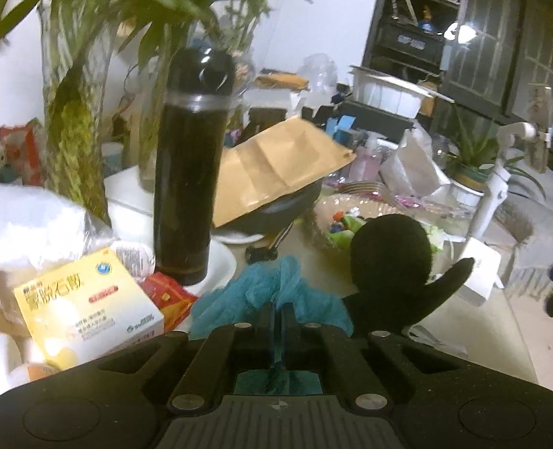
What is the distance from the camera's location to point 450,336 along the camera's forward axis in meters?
0.324

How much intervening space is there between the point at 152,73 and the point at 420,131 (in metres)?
0.933

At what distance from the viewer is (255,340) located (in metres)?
0.099

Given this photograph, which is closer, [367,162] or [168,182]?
[168,182]

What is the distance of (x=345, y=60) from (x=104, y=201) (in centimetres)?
123.0

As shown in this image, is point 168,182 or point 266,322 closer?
point 266,322

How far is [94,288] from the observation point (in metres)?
0.227

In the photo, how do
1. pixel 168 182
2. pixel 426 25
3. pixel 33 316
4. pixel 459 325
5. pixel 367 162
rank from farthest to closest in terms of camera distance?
1. pixel 426 25
2. pixel 367 162
3. pixel 459 325
4. pixel 168 182
5. pixel 33 316

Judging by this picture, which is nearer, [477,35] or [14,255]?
[14,255]

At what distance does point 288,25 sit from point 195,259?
4.286ft

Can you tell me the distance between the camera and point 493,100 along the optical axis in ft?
5.403

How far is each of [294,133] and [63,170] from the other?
31.5 centimetres

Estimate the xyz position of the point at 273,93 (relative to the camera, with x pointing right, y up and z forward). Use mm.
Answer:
(-7, 272, 604)

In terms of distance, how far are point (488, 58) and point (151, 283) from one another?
7.831ft

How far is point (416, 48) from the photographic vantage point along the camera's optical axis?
1.057 m

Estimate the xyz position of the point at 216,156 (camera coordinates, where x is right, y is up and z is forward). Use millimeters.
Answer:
(-56, 64, 280)

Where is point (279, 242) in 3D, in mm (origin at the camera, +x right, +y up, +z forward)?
(4, -25, 432)

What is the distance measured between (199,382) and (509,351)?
44.1 centimetres

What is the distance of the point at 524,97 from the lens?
1509 millimetres

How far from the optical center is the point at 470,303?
0.392m

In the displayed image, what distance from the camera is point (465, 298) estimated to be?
397 millimetres

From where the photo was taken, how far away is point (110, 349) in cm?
19.6

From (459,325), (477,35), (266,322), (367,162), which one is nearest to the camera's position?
(266,322)
